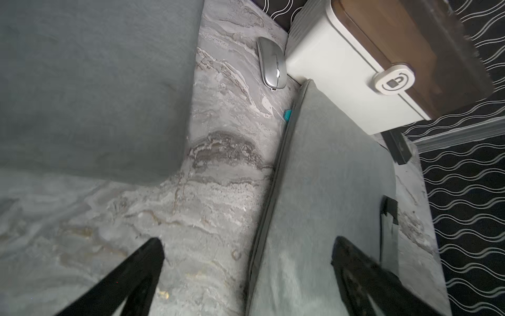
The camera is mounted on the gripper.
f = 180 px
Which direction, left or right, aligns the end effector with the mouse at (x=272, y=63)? Right
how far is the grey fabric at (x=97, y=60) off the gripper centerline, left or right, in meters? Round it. 0.16 m to the left
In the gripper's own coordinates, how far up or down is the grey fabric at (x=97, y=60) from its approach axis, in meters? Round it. 0.09 m up
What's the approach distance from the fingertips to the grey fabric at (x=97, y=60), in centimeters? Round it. 14 cm
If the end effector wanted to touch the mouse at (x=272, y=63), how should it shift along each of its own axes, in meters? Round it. 0.05 m to the right, 0.08 m up, 0.32 m forward
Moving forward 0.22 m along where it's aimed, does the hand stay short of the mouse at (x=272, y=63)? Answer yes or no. Yes
